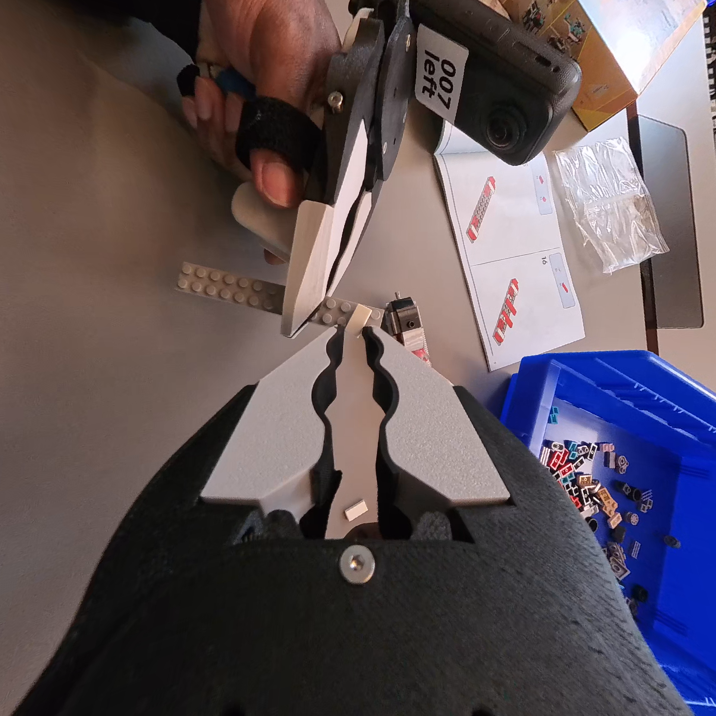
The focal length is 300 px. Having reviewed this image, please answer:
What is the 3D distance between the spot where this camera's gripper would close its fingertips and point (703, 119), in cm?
60.6

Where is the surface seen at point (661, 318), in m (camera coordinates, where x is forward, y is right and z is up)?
(0.352, 0.356, 0.046)

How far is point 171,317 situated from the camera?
19.3 cm

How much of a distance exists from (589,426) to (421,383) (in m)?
0.300

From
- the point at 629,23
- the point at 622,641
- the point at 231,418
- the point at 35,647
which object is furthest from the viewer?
the point at 629,23

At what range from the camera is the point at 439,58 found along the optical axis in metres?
0.152

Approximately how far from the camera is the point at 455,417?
0.281 ft

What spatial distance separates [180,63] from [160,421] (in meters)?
0.240

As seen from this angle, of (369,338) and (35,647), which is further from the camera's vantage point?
(35,647)

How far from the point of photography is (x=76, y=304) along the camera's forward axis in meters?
0.177

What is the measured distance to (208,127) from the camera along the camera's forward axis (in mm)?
156

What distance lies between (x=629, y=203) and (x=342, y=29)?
34.3cm

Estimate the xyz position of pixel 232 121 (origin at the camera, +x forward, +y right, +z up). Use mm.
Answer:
(150, -63, 119)

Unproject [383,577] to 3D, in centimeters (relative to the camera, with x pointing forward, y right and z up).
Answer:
(4.9, 0.4, -3.6)

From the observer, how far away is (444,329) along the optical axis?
0.847 feet

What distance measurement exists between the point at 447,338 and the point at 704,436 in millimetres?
242

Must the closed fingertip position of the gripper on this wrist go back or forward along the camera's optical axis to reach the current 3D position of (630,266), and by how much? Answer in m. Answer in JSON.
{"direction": "forward", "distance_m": 0.185}

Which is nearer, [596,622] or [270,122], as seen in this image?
[596,622]

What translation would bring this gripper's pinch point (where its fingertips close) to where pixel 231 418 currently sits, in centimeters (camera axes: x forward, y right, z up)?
(-7.0, -3.3, -3.1)

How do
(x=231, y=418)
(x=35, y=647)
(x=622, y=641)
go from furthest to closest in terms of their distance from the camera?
(x=35, y=647) > (x=231, y=418) > (x=622, y=641)

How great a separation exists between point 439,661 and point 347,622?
13 millimetres

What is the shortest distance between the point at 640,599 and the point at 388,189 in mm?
466

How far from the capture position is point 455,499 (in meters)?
0.065

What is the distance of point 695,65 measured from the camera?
1.311 ft

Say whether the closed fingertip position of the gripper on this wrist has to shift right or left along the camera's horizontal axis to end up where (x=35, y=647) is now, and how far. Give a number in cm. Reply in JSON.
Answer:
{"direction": "left", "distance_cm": 17.3}

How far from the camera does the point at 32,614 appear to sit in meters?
0.163

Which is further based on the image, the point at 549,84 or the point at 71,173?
the point at 71,173
